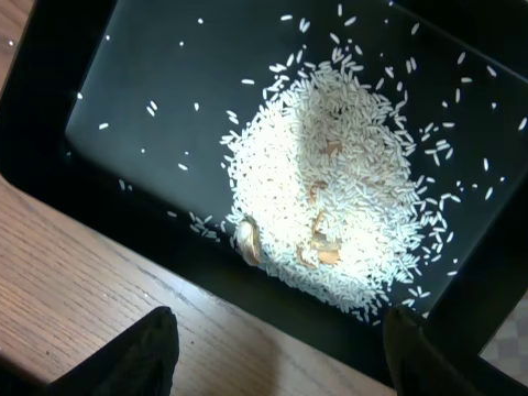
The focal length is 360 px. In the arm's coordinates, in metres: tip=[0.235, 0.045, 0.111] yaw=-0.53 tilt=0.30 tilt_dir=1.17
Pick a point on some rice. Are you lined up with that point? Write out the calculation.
Rice: at (325, 198)
Spot straight below the gripper: (284, 225)
Offset right in the picture: about 0.024 m
Offset up in the picture: about 0.017 m
Picture right, in the arm's axes = (cos(yaw), sin(yaw)) = (cos(-0.53), sin(-0.53)) = (0.863, -0.506)
Picture up, in the arm's axes = (-sin(yaw), cos(yaw)) = (0.506, 0.863)
Move = offset right * picture right + offset up * picture up = 0.024 * (0.863, -0.506) + 0.017 * (0.506, 0.863) = (0.029, 0.003) m
Target = tip + move = (0.235, 0.045) + (0.029, 0.003) = (0.264, 0.048) m
Distance to move = sqrt(0.029^2 + 0.003^2) = 0.029 m
Lined up (within 0.02 m)? 0.029 >= 0.02, so no
